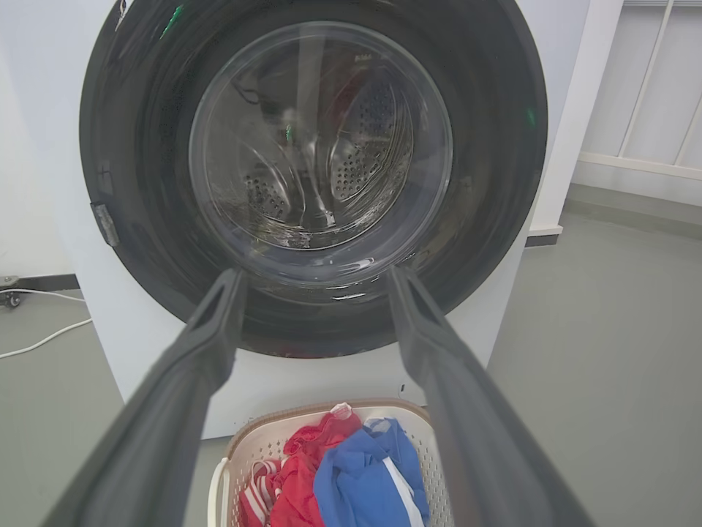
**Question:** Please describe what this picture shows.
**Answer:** Two dark gripper fingers extend towards a white front-loading washing machine with a closed round door, below which sits a basket holding red and blue fabric items.

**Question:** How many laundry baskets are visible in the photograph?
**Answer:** One basket

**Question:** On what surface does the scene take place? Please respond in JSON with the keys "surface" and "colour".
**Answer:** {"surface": "smooth floor", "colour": "grey"}

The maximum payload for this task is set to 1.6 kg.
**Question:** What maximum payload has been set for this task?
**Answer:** 1.6 kg

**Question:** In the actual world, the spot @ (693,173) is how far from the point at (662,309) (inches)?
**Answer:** ~39.2 inches

